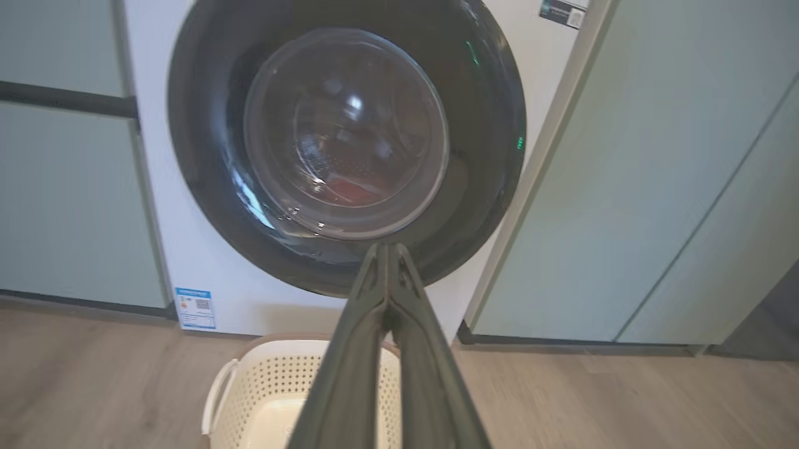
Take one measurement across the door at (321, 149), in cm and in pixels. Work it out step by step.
Real span ≈ 49.5 cm
Edges: (175, 149), (523, 149)
Apparent span = 523 - 175 = 348 px
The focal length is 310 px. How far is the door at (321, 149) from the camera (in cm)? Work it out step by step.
Distance from the camera = focal length · real span / apparent span = 310 · 49.5 / 348 = 44.1 cm
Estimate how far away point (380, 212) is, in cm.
55.3
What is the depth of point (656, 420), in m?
0.715
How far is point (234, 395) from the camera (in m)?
0.480
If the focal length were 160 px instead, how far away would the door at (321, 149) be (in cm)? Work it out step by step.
Distance from the camera = focal length · real span / apparent span = 160 · 49.5 / 348 = 22.8 cm
